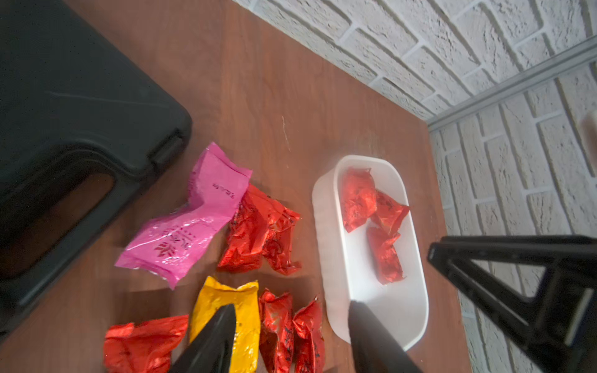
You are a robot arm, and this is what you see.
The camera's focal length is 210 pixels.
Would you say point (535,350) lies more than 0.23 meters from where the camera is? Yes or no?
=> no
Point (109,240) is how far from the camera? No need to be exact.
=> approx. 0.19 meters
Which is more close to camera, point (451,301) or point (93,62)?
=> point (93,62)
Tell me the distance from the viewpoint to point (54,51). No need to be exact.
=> approx. 0.15 meters
